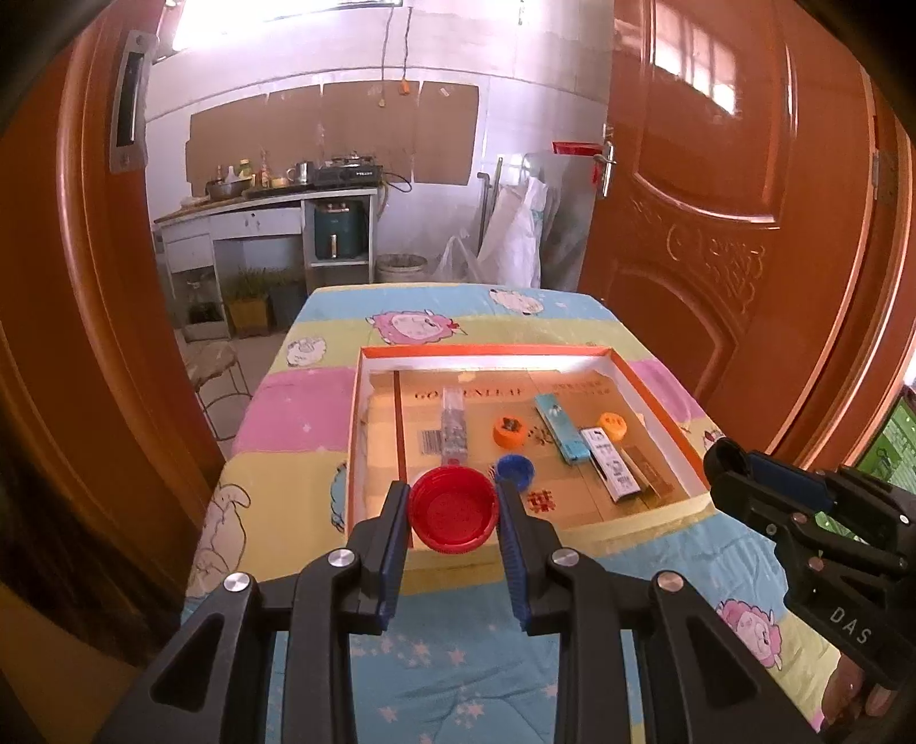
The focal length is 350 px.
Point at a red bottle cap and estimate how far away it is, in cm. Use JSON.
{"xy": [453, 511], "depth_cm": 11.7}
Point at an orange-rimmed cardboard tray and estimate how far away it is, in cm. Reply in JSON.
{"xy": [486, 350], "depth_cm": 37.9}
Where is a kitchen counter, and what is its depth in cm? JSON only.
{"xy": [256, 202], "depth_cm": 121.4}
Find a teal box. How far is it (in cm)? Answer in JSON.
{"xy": [560, 427], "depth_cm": 30.7}
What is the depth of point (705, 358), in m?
0.613
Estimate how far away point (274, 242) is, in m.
1.597
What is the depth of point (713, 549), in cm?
22.1
